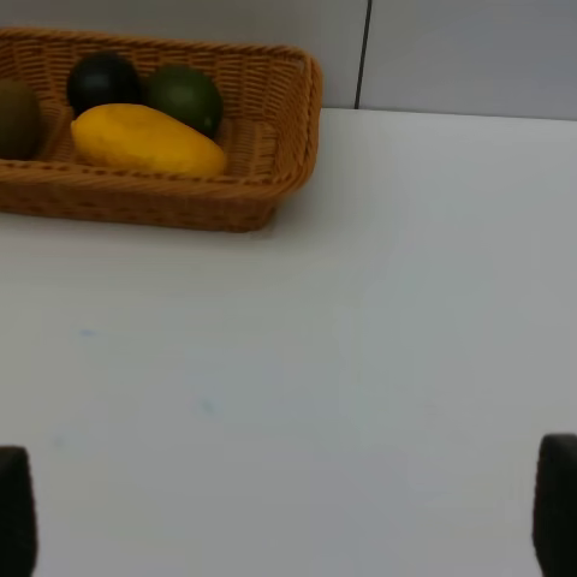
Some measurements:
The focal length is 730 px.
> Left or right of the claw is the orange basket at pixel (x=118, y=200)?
left
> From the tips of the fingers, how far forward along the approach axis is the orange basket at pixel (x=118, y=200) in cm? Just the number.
42
